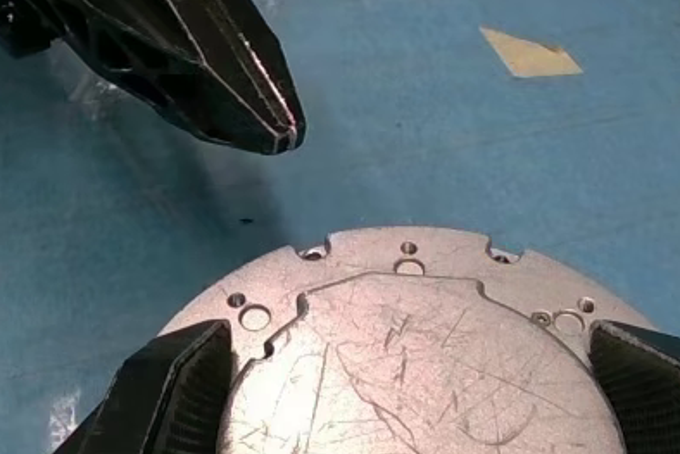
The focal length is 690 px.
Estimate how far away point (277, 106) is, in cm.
11.7
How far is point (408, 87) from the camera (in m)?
0.215
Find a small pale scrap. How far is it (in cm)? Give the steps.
Pixel: (525, 57)
Edge pixels: (496, 50), (581, 73)
Apparent size = √((581 − 496)² + (73 − 50)²) = 88 px
Real size ≈ 2.9 cm
Distance from the camera = focal length × real size ÷ apparent size = 690 × 2.9 ÷ 88 = 22.7 cm
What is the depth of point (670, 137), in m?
0.212
